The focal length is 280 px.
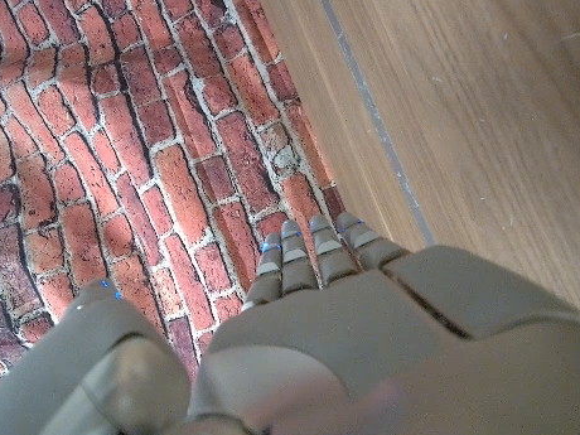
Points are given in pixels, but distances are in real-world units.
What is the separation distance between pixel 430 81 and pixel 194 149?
0.433m

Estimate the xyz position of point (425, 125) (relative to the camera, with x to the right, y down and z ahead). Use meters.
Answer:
(0.107, -0.068, 0.246)

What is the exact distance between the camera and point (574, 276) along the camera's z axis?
17.8 centimetres

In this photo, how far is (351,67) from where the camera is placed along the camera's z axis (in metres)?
0.329

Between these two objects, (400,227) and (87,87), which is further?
(87,87)

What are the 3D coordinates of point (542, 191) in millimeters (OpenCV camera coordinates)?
(136, -13, 175)

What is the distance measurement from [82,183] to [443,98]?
68.9 cm

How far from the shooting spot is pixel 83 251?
0.535 m

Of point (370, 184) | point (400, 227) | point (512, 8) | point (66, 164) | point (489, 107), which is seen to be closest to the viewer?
point (512, 8)

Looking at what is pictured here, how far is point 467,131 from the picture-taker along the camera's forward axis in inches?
8.25

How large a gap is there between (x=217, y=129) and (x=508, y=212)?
48.1cm

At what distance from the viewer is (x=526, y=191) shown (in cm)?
18.5

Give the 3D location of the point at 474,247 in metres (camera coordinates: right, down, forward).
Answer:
(0.146, 0.023, 0.249)

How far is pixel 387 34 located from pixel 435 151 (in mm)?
97

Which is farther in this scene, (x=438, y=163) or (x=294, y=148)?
(x=294, y=148)

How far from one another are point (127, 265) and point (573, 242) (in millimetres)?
634

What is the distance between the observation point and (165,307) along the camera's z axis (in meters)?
0.559

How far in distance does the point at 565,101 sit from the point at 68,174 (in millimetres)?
775

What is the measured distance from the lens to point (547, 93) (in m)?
0.153

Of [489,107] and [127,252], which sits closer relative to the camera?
[489,107]

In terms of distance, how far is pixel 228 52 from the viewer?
62.1cm

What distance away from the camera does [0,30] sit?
63.7cm

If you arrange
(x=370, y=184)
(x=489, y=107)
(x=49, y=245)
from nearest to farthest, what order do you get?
(x=489, y=107) < (x=370, y=184) < (x=49, y=245)
